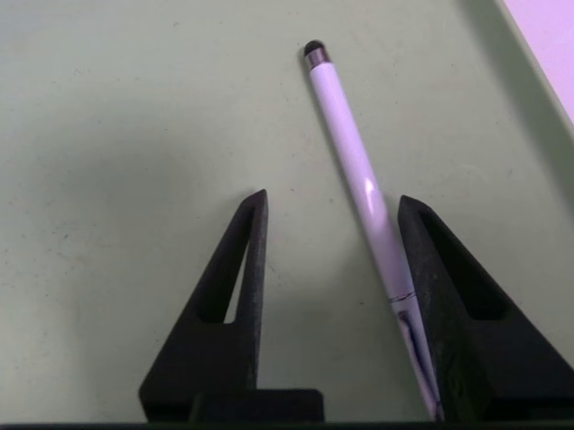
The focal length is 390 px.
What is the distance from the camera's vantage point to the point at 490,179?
0.432 ft

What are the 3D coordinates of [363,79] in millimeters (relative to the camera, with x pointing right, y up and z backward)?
(28, 49, -139)

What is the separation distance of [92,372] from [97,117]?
0.288ft

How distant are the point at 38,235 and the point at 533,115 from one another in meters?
0.178

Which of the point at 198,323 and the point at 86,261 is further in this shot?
the point at 86,261

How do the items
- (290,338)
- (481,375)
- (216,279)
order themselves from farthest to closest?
(290,338) → (216,279) → (481,375)

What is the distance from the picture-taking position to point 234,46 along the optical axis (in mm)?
142

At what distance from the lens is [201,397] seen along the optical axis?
67 mm

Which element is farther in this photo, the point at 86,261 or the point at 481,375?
the point at 86,261

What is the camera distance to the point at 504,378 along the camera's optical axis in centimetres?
7.0

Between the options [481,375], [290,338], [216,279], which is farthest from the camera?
[290,338]

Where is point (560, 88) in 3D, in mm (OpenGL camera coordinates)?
(100, 47, -136)

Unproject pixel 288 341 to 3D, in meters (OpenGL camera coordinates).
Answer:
(0.001, -0.042, -0.127)

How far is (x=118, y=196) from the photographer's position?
0.446 ft

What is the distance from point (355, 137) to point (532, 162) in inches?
2.50

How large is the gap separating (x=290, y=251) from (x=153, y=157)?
0.059 metres

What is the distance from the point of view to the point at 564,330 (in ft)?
0.405

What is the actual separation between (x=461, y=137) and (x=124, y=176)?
0.120 meters

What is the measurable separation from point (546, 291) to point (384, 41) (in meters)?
0.105

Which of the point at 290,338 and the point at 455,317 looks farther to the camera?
the point at 290,338

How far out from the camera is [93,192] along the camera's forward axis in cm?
13.7

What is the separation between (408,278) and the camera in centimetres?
12.4

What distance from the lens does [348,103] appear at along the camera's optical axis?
0.451ft
